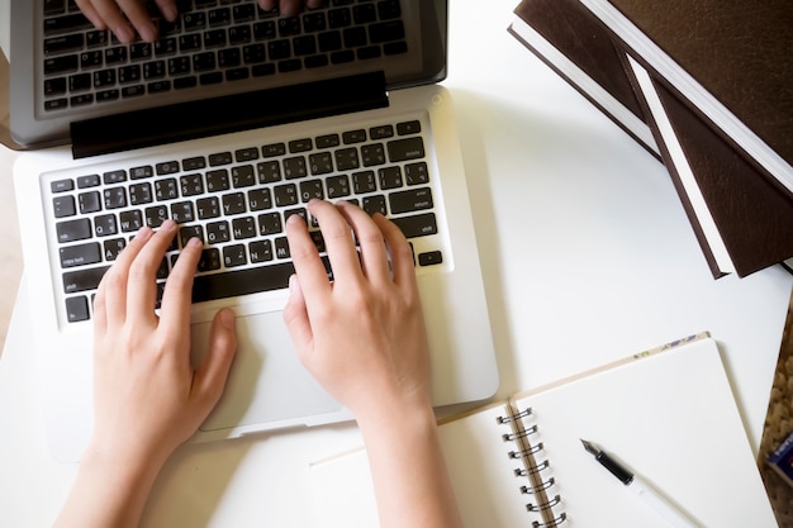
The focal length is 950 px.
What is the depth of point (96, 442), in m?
0.658
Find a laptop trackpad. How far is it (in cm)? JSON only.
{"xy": [264, 377], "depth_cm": 66.7}
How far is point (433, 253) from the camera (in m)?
0.669
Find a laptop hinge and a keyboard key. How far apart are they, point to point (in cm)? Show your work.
Laptop hinge: pixel (228, 113), depth ≈ 67.4 cm
Keyboard key: pixel (242, 281), depth ≈ 67.1 cm
Offset in the image plane ≈ 12.0 cm
Depth offset = 67.4 − 67.1 = 0.3 cm
Distance = √(offset in the image plane² + depth offset²) = √(12.0² + 0.3²) = 12.0 cm
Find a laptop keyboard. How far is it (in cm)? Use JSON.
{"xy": [240, 207], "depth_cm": 67.5}
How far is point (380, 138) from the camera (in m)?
0.679
